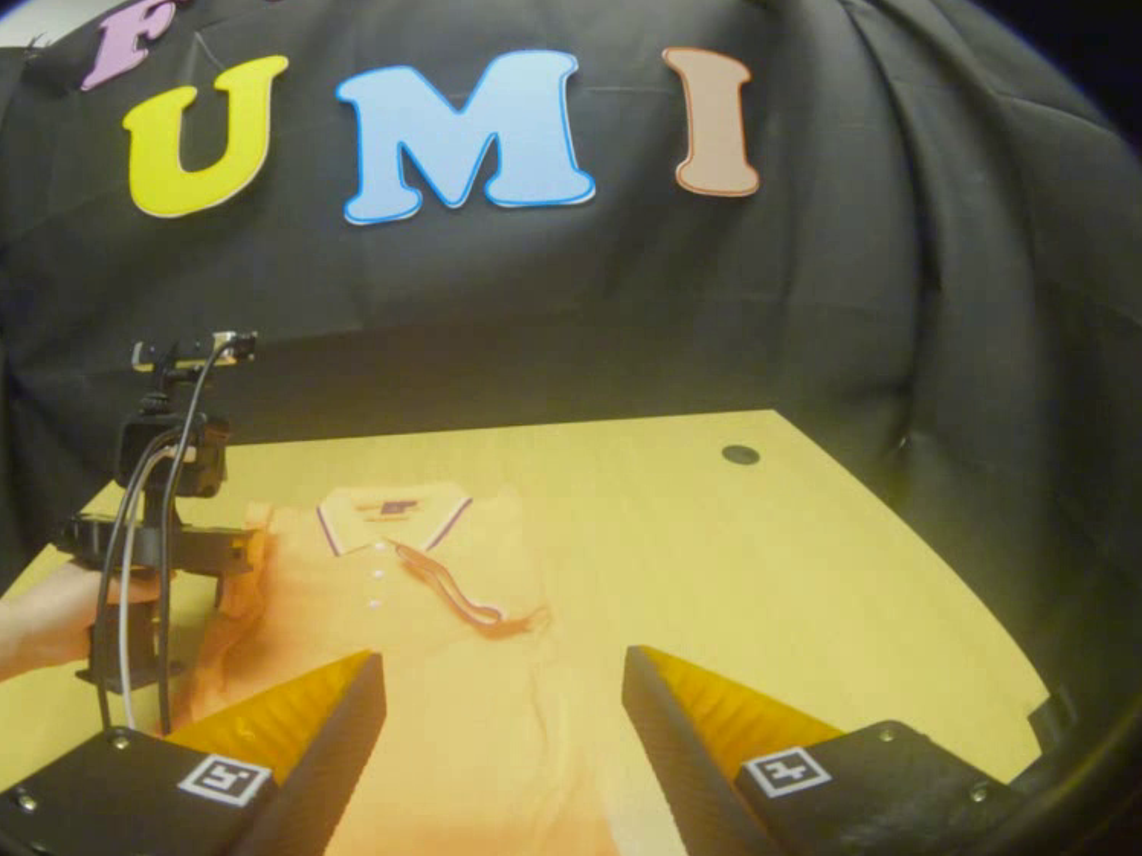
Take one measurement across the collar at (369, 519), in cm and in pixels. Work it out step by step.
Real size ≈ 15.7 cm
Edge pixels: (320, 523), (462, 513)
Size in pixels = sqrt((462 - 320)^2 + (523 - 513)^2) = 142 px
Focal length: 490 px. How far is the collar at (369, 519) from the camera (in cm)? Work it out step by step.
Depth = focal length * real size / size in pixels = 490 * 15.7 / 142 = 54.2 cm
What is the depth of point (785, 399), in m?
0.759
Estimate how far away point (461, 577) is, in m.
0.416
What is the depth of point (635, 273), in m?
0.677
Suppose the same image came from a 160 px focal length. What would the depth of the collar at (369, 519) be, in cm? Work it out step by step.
Depth = focal length * real size / size in pixels = 160 * 15.7 / 142 = 17.7 cm
